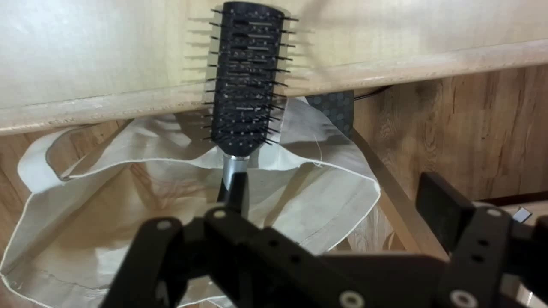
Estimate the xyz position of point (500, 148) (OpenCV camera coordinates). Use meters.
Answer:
(0.892, -0.028, 1.248)

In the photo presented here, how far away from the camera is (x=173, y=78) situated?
253mm

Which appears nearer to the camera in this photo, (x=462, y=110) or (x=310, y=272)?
(x=310, y=272)

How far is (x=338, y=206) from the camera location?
307mm

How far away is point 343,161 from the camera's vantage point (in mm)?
278

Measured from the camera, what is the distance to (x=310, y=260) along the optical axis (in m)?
0.09

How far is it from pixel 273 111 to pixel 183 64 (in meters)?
0.08

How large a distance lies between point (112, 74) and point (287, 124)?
18.3 centimetres

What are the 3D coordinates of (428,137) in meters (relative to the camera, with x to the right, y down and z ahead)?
(0.586, -0.068, 1.206)

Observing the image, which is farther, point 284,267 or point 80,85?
point 80,85

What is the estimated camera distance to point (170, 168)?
1.851 feet

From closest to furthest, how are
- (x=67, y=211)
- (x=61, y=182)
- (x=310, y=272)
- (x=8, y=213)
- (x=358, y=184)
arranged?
(x=310, y=272)
(x=61, y=182)
(x=358, y=184)
(x=67, y=211)
(x=8, y=213)

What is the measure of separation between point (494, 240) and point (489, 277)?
2.2 cm

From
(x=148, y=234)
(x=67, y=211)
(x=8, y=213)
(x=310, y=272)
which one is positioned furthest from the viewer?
(x=8, y=213)

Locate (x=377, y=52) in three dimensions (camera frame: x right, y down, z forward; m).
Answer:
(0.085, -0.086, 0.262)

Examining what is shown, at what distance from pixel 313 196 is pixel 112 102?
21.4 centimetres

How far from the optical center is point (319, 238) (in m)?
0.31

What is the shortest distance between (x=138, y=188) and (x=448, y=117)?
3.661 ft

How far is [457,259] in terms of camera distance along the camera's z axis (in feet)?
0.28

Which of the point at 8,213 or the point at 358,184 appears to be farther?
the point at 8,213

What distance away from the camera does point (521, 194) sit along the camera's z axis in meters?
1.35

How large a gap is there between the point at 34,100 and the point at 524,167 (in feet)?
5.26

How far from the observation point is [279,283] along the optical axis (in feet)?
0.27
